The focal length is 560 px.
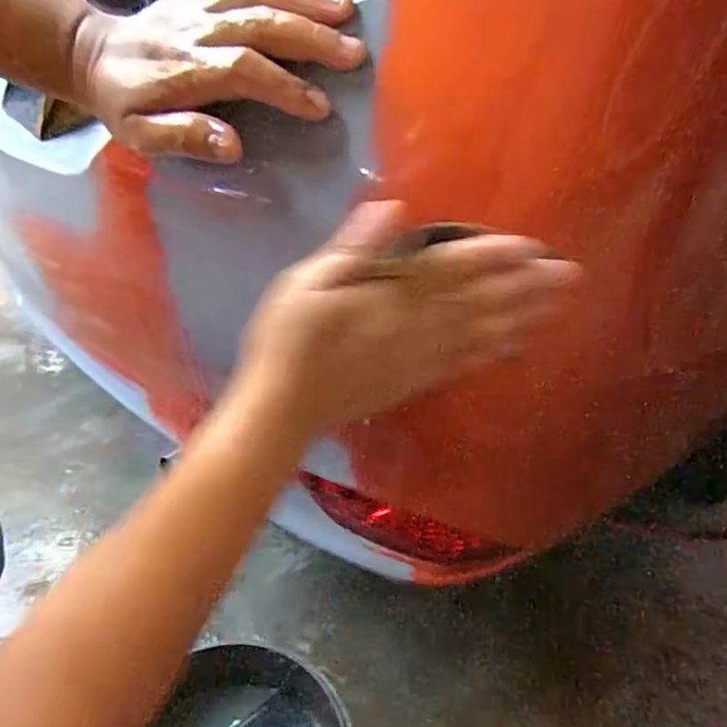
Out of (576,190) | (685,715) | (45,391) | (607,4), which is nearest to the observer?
(607,4)

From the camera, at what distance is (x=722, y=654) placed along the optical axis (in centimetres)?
79.5

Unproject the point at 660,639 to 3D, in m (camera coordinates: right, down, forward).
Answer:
(0.454, 0.423, 0.805)

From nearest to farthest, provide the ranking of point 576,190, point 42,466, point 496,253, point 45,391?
point 496,253 → point 576,190 → point 42,466 → point 45,391

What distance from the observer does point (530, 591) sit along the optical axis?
0.843m

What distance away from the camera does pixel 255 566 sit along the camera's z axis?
34.56 inches

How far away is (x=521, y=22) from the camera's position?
1.096 feet

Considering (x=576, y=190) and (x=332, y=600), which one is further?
(x=332, y=600)

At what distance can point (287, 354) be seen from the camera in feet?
1.029

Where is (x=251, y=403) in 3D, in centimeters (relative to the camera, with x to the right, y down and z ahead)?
(-6.3, 2.5, 32.2)

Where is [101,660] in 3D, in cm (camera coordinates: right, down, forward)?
(-14.0, 16.2, 29.4)

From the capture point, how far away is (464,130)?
0.415 m

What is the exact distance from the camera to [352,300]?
0.299 m

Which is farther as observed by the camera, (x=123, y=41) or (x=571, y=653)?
(x=571, y=653)

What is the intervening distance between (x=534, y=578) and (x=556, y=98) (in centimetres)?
71.3

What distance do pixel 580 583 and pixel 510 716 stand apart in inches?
9.37

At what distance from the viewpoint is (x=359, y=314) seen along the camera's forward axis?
0.993ft

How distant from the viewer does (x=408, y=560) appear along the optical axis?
0.508 m

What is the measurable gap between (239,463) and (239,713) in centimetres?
37.5

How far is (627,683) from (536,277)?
746 millimetres

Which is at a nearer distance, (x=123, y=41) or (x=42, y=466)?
(x=123, y=41)

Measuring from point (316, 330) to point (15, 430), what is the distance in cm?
102.0

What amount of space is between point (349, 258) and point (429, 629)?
0.693m
